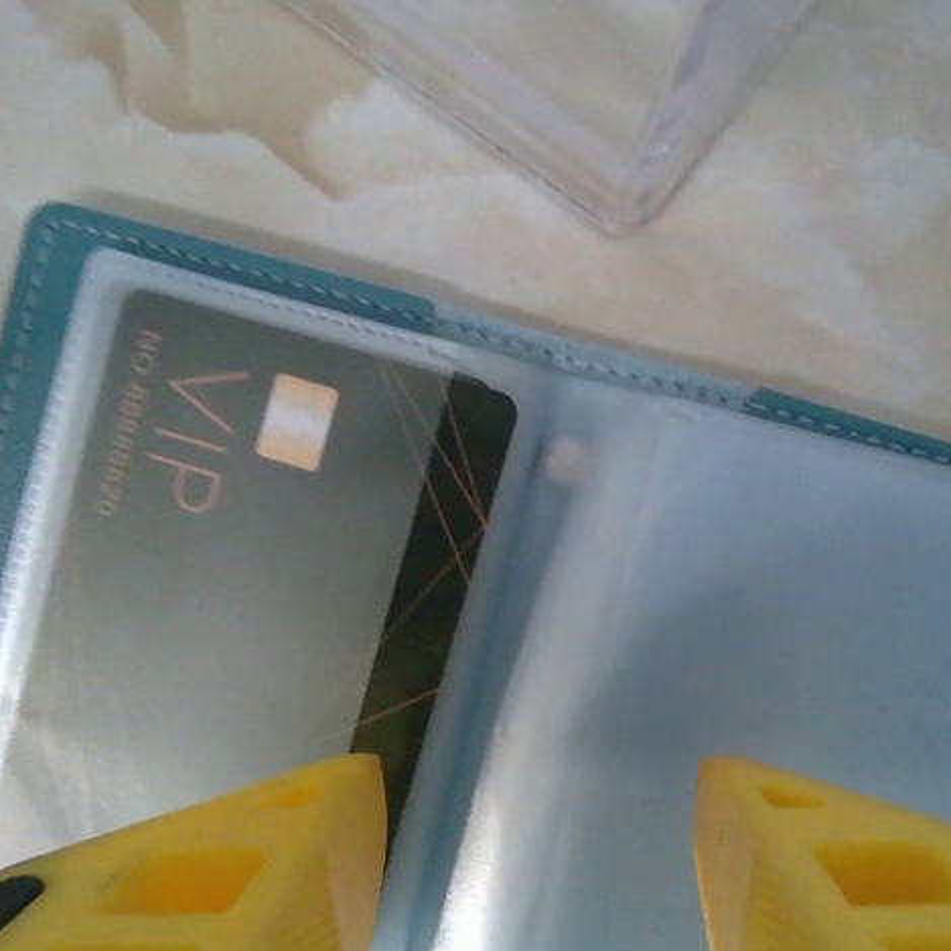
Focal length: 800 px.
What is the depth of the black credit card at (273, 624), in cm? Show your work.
Actual span ≈ 5.6 cm
Endpoints: (54, 565), (441, 670)
Span in pixels = sqrt((441 - 54)^2 + (670 - 565)^2) = 401 px
Distance = focal length * actual span / span in pixels = 800 * 5.6 / 401 = 11.2 cm
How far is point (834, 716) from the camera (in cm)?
10.1
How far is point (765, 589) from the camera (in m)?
0.100
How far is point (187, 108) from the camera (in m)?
0.115
